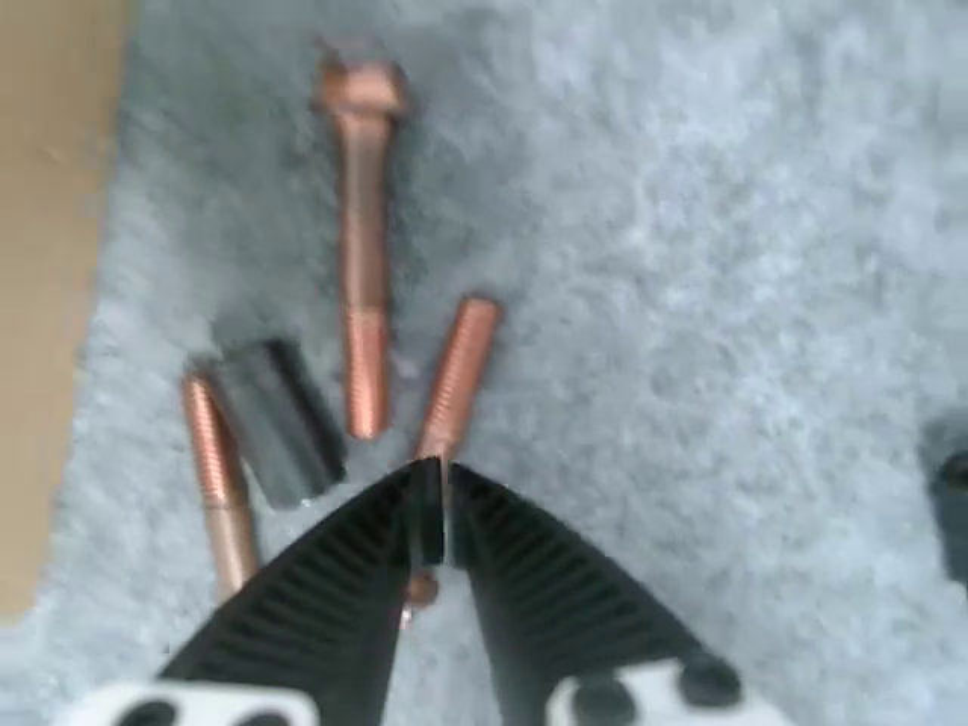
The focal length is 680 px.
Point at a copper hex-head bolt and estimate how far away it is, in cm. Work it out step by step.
Location: (360, 94)
Edges: (361, 64), (361, 437)
Size in pixels = 437 - 64 = 373 px
Actual size ~ 7.5 cm
Depth = focal length * actual size / size in pixels = 680 * 7.5 / 373 = 13.7 cm
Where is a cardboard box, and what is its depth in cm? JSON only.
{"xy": [62, 46], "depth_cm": 11.8}
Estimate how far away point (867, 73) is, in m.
0.129
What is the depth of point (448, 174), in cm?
14.1
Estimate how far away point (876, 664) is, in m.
0.160
